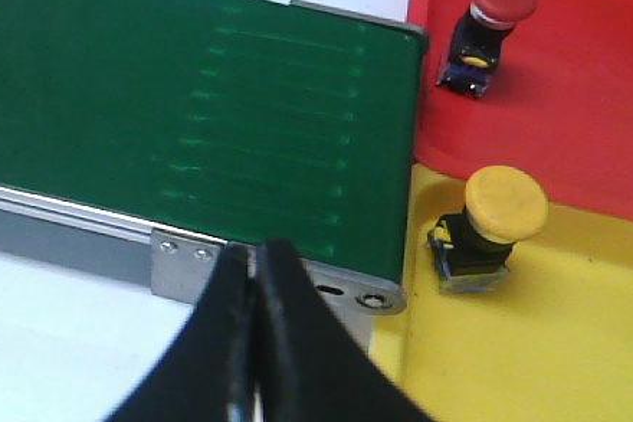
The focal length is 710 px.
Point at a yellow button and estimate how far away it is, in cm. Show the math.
Pixel: (504, 200)
Opposite edges: (465, 204), (547, 204)
Apparent size = 547 - 465 = 82 px
Actual size ~ 3.6 cm
Depth = focal length * actual size / apparent size = 710 * 3.6 / 82 = 31.2 cm
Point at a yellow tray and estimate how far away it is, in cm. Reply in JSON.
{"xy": [580, 366], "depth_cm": 35.6}
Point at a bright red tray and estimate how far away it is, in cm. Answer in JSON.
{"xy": [599, 101], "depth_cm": 46.0}
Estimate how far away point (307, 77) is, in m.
0.364
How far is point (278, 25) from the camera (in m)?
0.382
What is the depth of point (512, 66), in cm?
47.2
